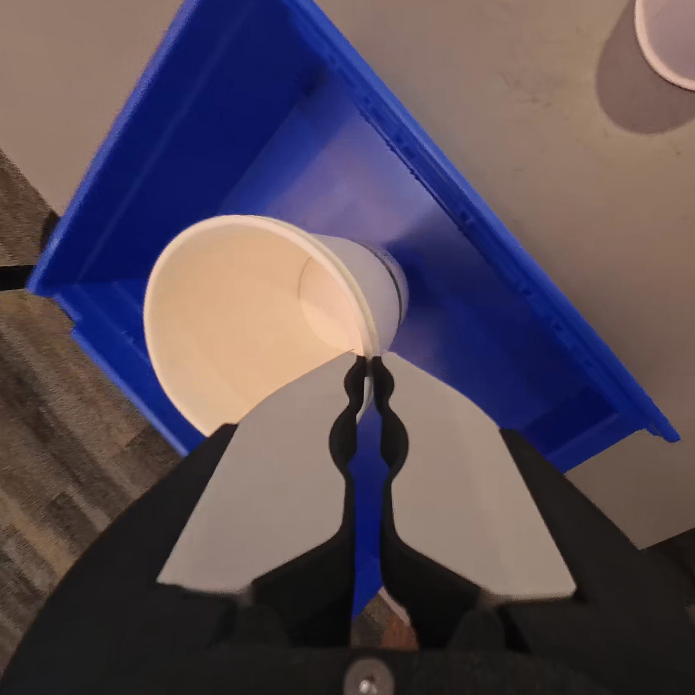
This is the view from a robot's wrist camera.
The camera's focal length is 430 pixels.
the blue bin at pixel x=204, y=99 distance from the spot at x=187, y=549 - 0.24 m
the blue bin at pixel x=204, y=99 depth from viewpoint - 0.24 m
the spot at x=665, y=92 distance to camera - 0.24 m
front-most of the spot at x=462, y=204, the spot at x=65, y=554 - the spot at x=462, y=204
